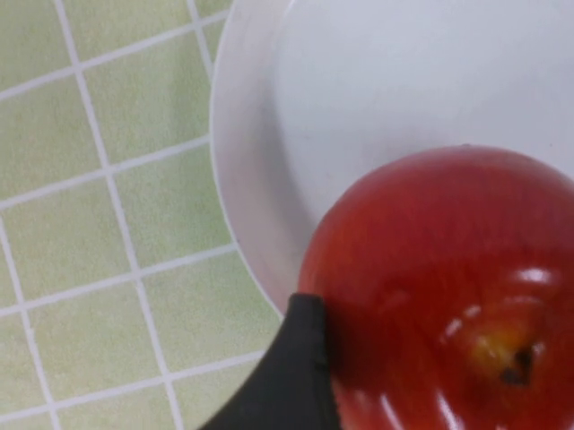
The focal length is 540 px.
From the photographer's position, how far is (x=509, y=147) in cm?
18.0

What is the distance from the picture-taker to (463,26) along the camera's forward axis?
182 millimetres

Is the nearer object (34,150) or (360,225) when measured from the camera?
(360,225)

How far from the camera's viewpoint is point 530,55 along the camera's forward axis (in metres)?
0.18

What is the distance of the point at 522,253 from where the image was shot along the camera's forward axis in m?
0.09

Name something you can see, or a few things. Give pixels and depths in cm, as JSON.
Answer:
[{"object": "white plate", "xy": [377, 81], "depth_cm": 18.8}]

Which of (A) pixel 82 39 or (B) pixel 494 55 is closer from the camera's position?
(B) pixel 494 55

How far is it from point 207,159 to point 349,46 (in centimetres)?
6.5

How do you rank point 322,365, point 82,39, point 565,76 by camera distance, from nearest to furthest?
1. point 322,365
2. point 565,76
3. point 82,39

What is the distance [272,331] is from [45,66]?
137mm

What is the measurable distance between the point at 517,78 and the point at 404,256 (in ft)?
0.37

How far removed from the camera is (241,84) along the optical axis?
18.9cm

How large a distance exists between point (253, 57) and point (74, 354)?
13.4cm

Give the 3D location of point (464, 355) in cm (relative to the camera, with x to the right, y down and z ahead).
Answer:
(3.0, 2.2, 9.1)

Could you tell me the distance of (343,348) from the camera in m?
0.10

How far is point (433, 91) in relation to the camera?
18.4cm

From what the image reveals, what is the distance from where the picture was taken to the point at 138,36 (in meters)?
0.21

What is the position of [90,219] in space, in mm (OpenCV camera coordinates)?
(-76, -1, 214)
